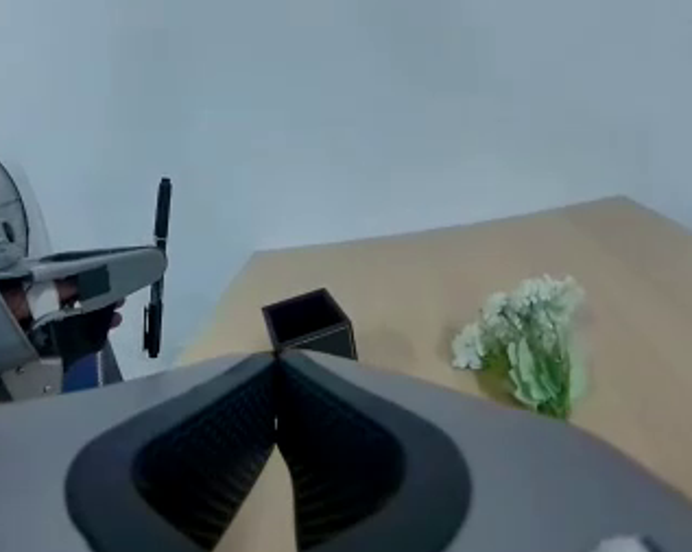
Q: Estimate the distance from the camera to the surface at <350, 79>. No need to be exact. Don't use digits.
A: Sixty-seven centimetres
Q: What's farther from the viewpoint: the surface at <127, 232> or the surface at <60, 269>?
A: The surface at <127, 232>
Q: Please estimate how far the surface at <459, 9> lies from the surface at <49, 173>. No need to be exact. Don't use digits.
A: One hundred thirty-six centimetres
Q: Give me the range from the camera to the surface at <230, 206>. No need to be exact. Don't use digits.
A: Eighty-four centimetres
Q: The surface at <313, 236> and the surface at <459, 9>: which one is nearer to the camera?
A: The surface at <459, 9>
